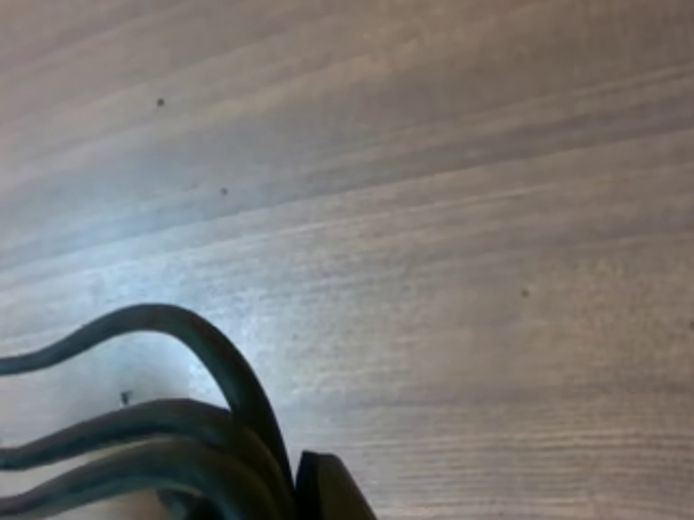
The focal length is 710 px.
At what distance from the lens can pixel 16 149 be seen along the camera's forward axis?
43.6cm

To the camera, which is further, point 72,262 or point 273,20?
point 72,262

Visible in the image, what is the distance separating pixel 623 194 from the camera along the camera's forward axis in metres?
0.288

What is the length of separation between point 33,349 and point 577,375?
0.981ft

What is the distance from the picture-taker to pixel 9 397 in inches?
15.97

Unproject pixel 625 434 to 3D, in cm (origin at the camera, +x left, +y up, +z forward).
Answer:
(-10.3, -6.5, 27.5)

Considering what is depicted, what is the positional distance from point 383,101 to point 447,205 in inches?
2.40

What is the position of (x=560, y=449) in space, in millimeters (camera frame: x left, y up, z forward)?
(-82, -73, 284)

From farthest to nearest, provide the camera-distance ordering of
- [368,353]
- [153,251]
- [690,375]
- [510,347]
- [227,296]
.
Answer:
[153,251] → [227,296] → [368,353] → [510,347] → [690,375]

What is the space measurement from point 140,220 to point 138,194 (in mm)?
16

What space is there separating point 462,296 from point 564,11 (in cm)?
13.0

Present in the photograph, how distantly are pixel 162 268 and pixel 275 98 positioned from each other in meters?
0.109

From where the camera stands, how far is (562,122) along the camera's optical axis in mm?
301

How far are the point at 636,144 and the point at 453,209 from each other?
3.02 inches

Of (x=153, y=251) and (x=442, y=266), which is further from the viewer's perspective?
(x=153, y=251)

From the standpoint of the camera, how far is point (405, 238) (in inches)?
12.64

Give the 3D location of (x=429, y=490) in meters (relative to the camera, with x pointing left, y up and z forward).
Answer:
(-0.034, -0.096, 0.302)

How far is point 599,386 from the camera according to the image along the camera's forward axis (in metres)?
0.281

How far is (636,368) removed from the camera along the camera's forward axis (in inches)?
10.91

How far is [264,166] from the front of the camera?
0.357m

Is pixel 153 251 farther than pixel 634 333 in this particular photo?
Yes

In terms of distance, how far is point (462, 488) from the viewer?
297 mm

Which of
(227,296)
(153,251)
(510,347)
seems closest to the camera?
(510,347)
